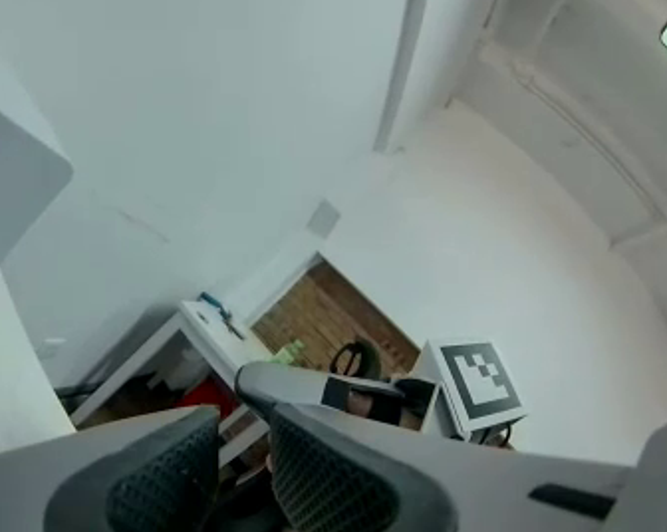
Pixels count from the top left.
Looking at this photo, would you say the surface at (133, 183) is nearer to the camera than the surface at (465, 16)? (yes/no)
Yes.
Is the surface at (201, 253) or is the surface at (282, 473) the farther one from the camera?
The surface at (201, 253).
If I'm looking through this camera, how far away is the surface at (141, 64)?
15.5 inches.
What's the z-distance of the surface at (435, 332) from the camera?
74.1 inches.
Tell me the distance between the camera and the surface at (330, 324).
78.1 inches.
dist the surface at (133, 183) to the surface at (465, 16)?
70.9 inches.
